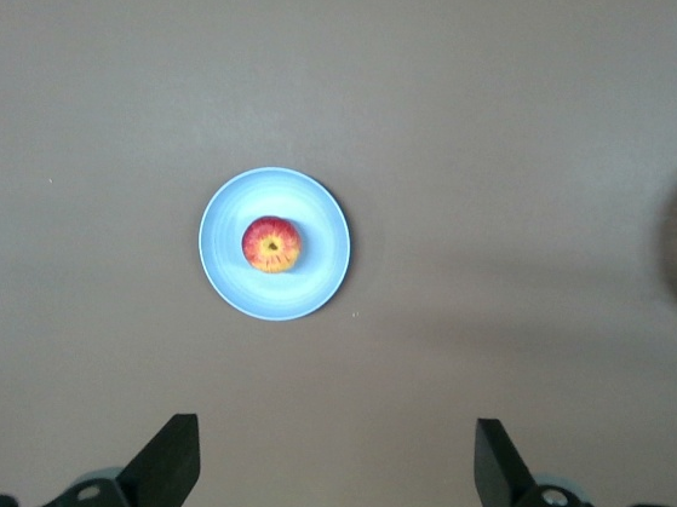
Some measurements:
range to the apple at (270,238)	0.559 m
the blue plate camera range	0.615 m
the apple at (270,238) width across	0.071 m
